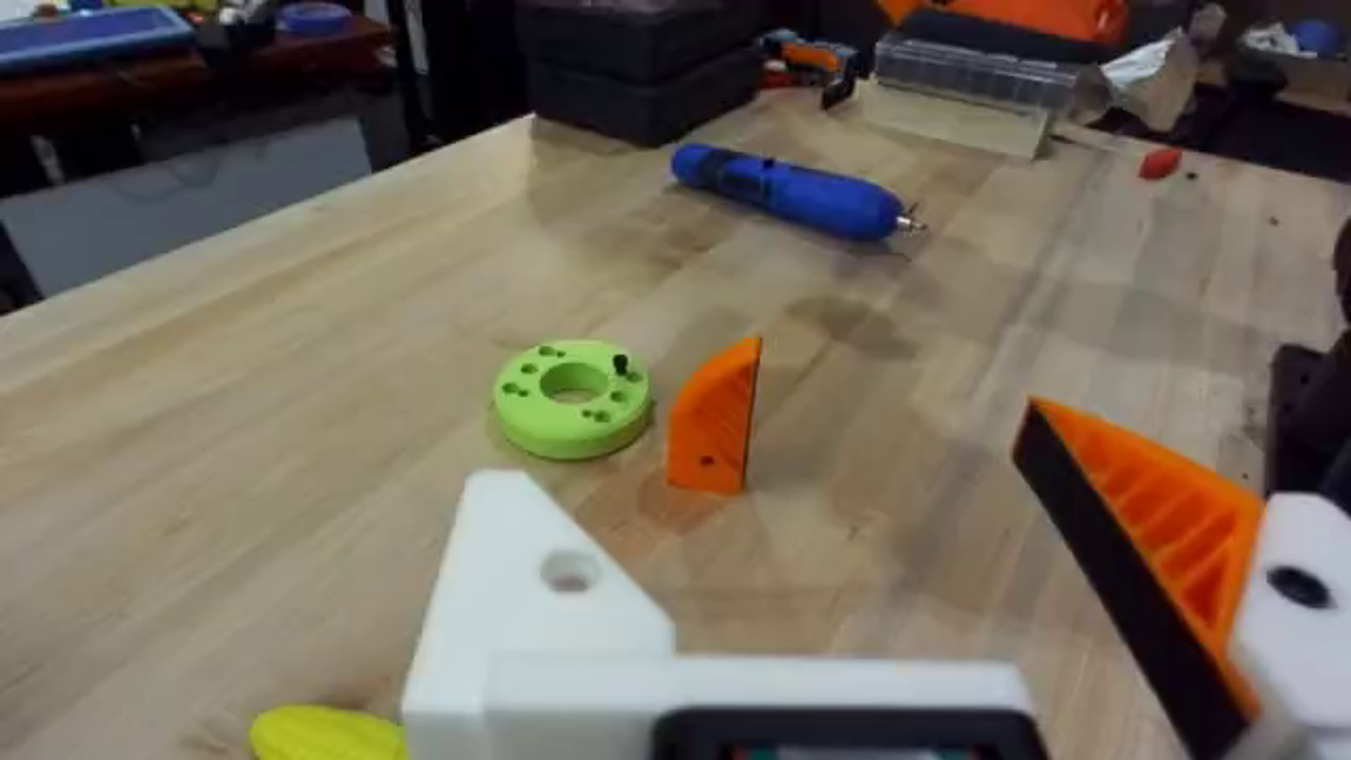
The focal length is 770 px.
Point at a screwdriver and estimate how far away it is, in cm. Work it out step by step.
Pixel: (792, 191)
Edge pixels: (670, 166), (914, 223)
Apparent size = √((914 − 670)² + (223 − 166)²) = 251 px
Physical size ≈ 21.6 cm
Depth = focal length × physical size ÷ apparent size = 770 × 21.6 ÷ 251 = 66.3 cm
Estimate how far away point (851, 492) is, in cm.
40.4
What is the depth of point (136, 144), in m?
1.329
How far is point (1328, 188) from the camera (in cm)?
75.3
